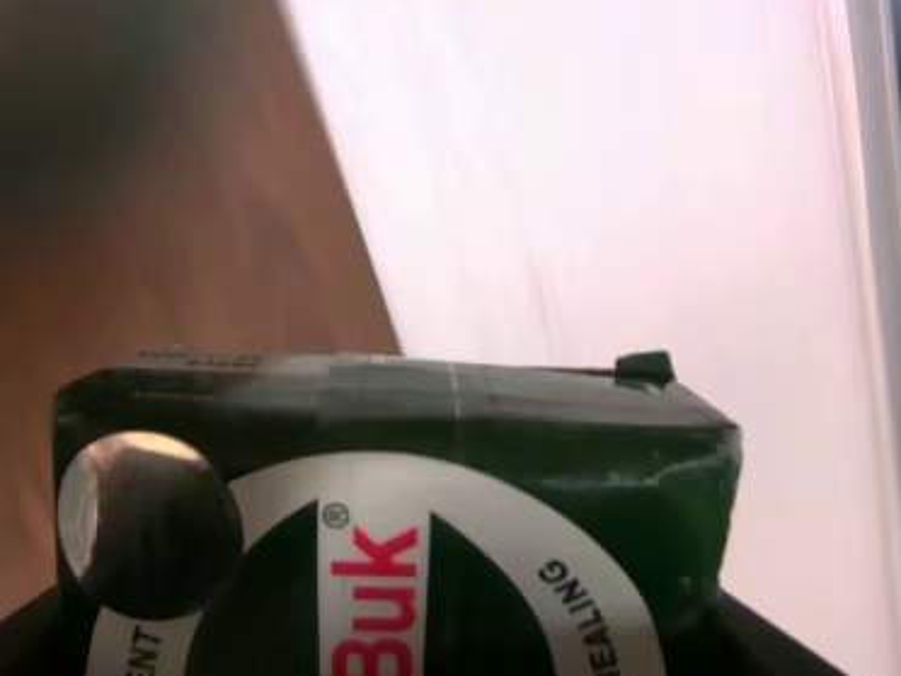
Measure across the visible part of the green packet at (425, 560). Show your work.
Actual span: about 5.9 cm
Endpoints: (60, 557), (721, 564)
Span in the image = sqrt((721 - 60)^2 + (564 - 557)^2) = 661 px
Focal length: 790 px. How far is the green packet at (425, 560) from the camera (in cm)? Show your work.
Depth = focal length * actual span / span in the image = 790 * 5.9 / 661 = 7.1 cm
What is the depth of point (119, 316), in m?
0.48
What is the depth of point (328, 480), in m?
0.07
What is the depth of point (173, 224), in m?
0.51
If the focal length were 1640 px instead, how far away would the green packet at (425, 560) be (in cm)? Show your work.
Depth = focal length * actual span / span in the image = 1640 * 5.9 / 661 = 14.6 cm
